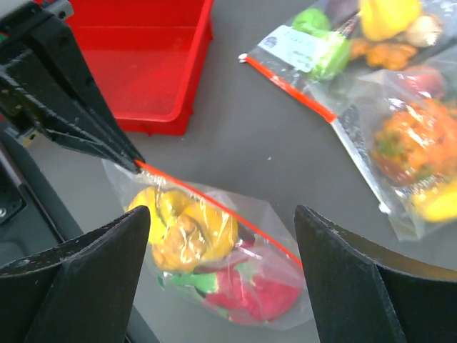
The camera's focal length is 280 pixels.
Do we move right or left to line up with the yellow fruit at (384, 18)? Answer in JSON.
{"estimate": "right"}
